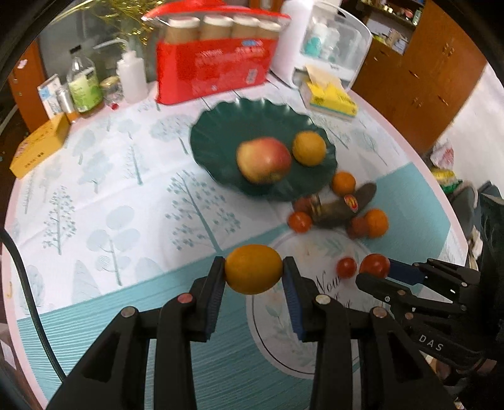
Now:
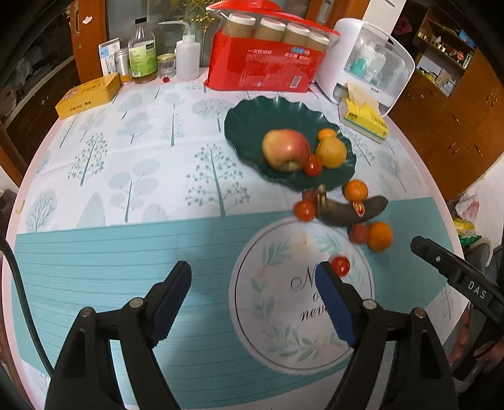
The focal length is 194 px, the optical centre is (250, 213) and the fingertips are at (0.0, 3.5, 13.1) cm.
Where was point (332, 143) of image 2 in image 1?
[308, 139]
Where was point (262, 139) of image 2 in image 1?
[235, 153]
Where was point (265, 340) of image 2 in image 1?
[296, 358]
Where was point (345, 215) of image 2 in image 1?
[341, 215]
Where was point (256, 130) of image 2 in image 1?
[225, 142]
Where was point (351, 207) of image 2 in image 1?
[343, 203]
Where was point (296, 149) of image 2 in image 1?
[276, 158]
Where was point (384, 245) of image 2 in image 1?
[382, 230]
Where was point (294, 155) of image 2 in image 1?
[276, 166]
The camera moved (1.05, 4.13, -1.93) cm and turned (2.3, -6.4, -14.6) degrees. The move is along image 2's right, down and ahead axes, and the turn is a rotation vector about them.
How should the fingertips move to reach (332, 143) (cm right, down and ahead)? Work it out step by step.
Same point in image 1: (308, 139)
Lens distortion: too large to triangulate
Depth by eye: about 27.5 cm
Right of the camera: about 12.9 cm
Down from the camera: about -11.2 cm
Offset = (right, down, depth) - fingertips = (12.9, -11.2, 27.5) - (0.0, 3.5, 13.1) = (12.9, -14.7, 14.4) cm
Between the fingers? no
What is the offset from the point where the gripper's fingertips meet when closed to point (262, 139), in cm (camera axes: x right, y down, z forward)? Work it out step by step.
Same point in image 1: (235, 153)
Lens distortion: too large to triangulate
Depth by eye: about 30.7 cm
Right of the camera: about 1.9 cm
Down from the camera: about -12.5 cm
Offset = (right, down, depth) - fingertips = (1.9, -12.5, 30.7) - (0.0, 3.5, 13.1) = (1.9, -16.0, 17.6) cm
Between the fingers? no
